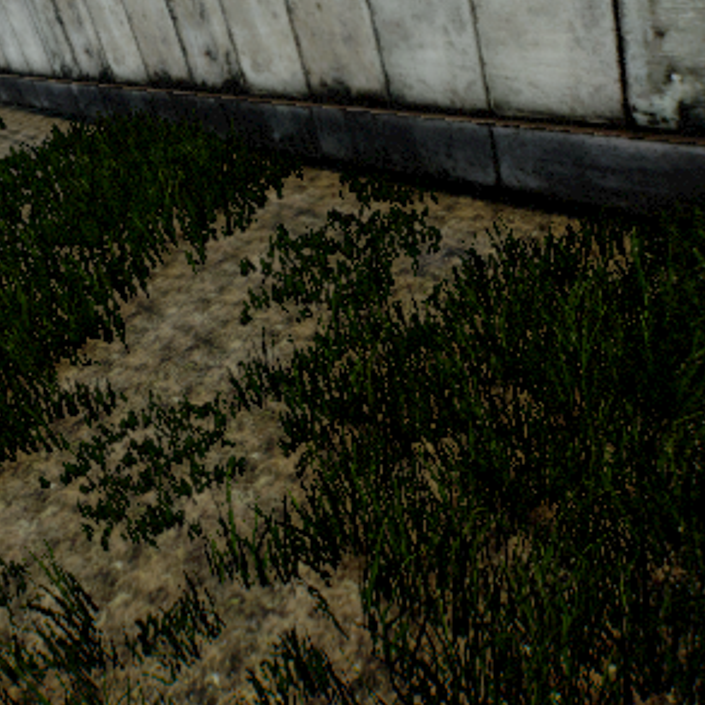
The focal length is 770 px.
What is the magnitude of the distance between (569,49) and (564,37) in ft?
0.32

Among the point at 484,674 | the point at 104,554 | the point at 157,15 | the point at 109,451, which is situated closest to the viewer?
the point at 484,674

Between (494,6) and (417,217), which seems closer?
(494,6)

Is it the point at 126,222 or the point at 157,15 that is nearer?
the point at 126,222

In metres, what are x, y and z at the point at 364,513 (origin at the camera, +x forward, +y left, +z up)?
(4.13, -0.05, -0.77)

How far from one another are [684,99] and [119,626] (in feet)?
15.6

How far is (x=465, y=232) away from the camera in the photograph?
670cm

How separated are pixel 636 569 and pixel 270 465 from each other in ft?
6.97

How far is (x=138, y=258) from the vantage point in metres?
7.31

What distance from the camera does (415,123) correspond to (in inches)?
279

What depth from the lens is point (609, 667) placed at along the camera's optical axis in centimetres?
355

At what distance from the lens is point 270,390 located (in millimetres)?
5521

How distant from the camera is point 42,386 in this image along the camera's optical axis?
568cm

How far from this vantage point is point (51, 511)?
5.04 metres

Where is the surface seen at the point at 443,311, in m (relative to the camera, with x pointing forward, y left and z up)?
(5.29, -0.60, 0.30)

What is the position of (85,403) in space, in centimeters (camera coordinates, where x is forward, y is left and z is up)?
(549, 189, -33)

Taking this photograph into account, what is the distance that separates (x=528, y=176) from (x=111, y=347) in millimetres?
3815

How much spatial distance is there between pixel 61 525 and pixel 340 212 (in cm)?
372

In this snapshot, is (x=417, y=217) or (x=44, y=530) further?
(x=417, y=217)

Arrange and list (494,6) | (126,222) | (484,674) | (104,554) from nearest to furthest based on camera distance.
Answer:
(484,674)
(104,554)
(494,6)
(126,222)

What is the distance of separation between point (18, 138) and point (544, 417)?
12.4m

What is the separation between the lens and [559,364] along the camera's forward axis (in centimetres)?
459

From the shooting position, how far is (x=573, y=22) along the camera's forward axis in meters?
5.37
